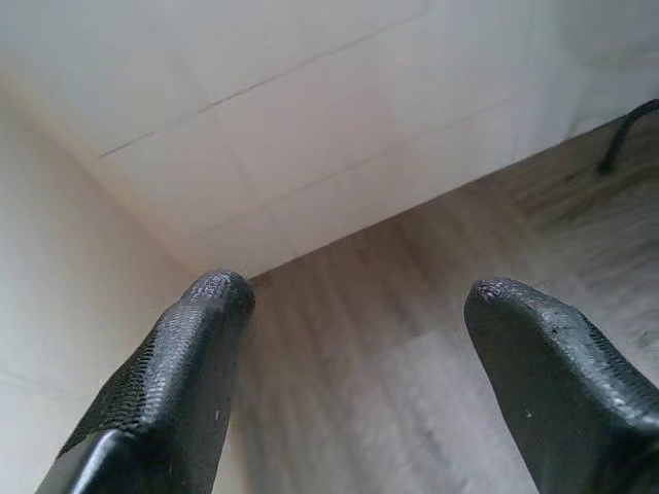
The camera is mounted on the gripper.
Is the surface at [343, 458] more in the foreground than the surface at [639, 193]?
Yes

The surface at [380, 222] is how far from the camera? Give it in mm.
1010 mm

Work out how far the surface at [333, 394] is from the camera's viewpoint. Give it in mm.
823 mm

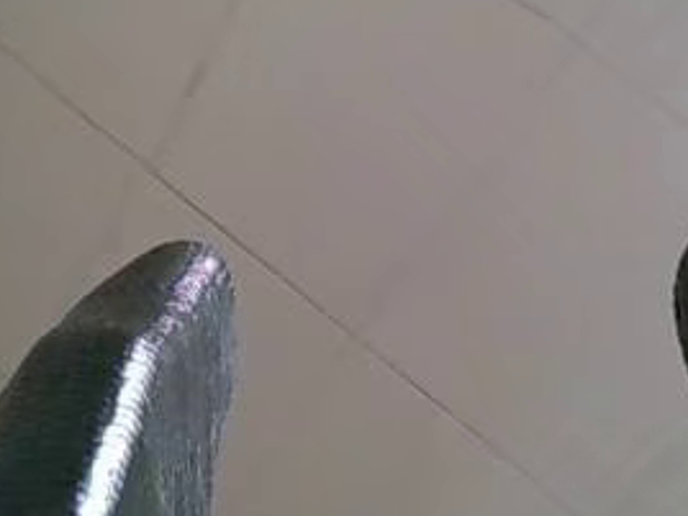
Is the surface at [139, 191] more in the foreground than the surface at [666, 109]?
No

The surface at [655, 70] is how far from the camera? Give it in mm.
553 mm

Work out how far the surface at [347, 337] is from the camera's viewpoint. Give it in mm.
702 mm

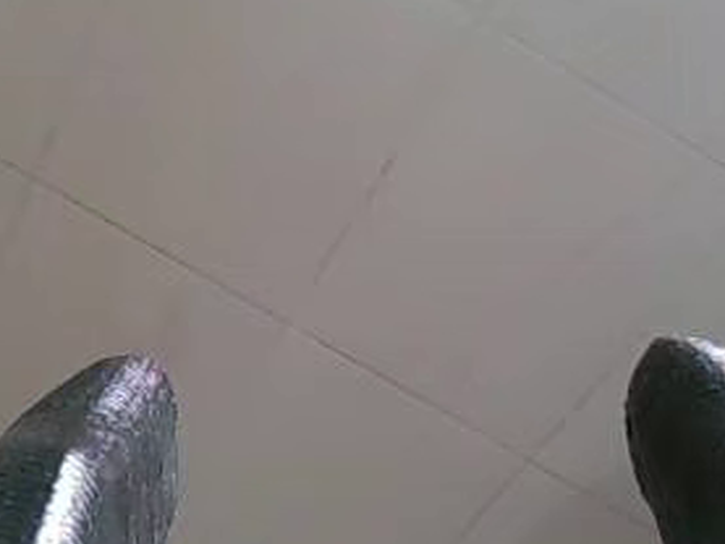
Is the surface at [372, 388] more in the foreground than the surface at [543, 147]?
No

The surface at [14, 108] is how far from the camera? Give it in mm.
672 mm

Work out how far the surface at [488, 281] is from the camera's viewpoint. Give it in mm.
669 mm

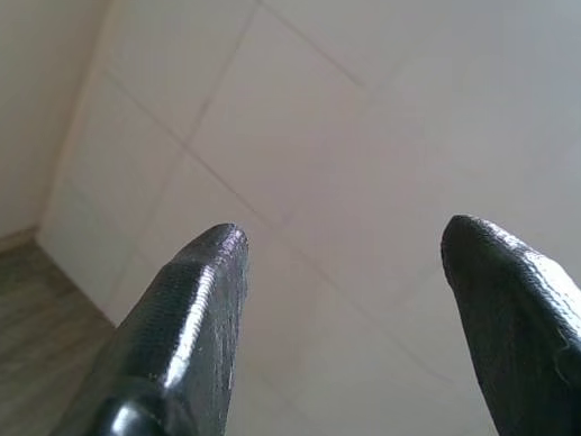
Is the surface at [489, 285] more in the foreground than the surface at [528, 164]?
Yes

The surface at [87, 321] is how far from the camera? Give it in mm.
913 mm

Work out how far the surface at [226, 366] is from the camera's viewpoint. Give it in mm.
79 mm

